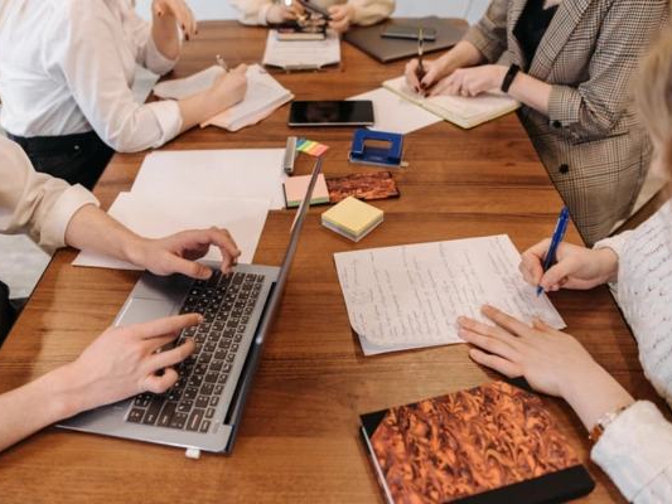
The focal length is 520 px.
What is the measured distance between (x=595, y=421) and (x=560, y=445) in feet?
0.17

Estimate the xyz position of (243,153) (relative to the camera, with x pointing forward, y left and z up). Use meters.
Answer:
(1.07, 0.19, 0.20)

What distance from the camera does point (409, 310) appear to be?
73 centimetres

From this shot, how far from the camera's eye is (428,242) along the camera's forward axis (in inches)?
33.4

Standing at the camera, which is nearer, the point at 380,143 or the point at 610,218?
the point at 380,143

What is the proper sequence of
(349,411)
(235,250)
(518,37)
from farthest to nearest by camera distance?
(518,37) > (235,250) > (349,411)

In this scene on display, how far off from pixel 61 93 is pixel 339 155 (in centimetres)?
66

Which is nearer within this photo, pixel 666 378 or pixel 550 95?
pixel 666 378

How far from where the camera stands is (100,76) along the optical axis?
1042mm

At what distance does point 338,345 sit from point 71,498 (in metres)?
0.34

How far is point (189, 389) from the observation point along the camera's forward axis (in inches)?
24.6

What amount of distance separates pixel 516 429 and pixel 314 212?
1.61 ft

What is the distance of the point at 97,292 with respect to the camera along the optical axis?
773 mm

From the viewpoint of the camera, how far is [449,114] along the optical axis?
1.16 meters

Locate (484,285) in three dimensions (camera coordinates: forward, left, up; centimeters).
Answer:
(77, -22, -5)

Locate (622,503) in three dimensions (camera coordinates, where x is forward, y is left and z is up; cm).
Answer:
(54, -29, -25)

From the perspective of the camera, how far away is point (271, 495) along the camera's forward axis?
0.53 m

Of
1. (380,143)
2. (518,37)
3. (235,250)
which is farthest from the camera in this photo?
(518,37)

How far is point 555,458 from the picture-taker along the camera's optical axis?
554mm

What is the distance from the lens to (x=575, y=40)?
1101 mm

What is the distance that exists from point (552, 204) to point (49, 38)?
100cm

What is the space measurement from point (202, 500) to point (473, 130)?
2.96ft

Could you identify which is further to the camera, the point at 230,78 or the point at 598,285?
the point at 230,78
